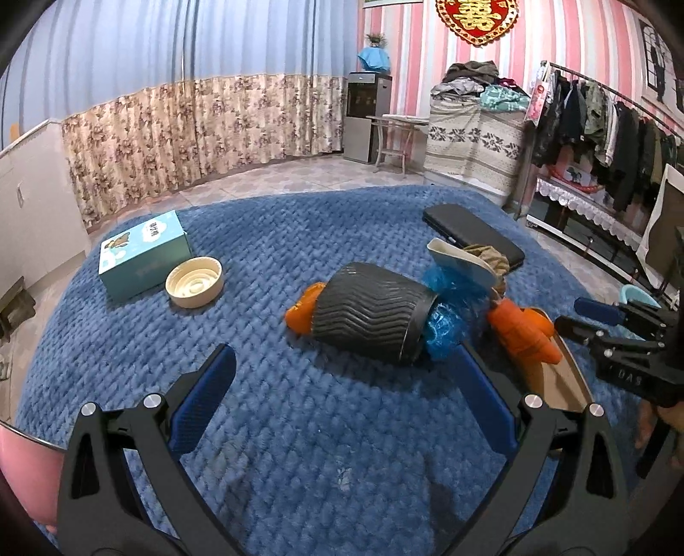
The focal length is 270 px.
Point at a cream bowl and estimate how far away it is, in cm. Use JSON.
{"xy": [195, 282], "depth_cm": 23.5}
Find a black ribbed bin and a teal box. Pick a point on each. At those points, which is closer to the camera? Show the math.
Black ribbed bin: pixel (368, 316), depth ≈ 16.5 cm
Teal box: pixel (143, 252), depth ≈ 21.0 cm
Compare the depths: 16.5 < 21.0
Closer to the camera: black ribbed bin
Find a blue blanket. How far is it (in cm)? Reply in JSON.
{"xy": [299, 427], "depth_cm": 14.4}
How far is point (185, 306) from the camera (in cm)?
21.5
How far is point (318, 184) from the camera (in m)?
2.029
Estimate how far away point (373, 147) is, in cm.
256.7
